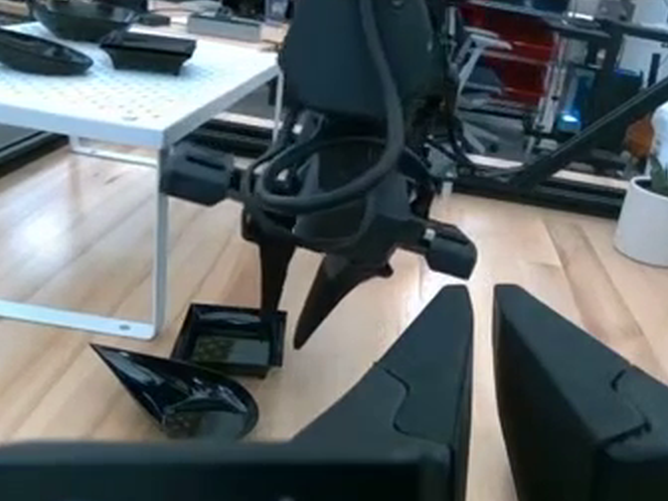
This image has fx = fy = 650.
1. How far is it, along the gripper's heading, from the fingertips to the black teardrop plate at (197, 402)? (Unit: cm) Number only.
17.5
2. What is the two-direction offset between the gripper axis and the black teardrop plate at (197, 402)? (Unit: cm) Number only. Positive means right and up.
[-12.7, -14.8]
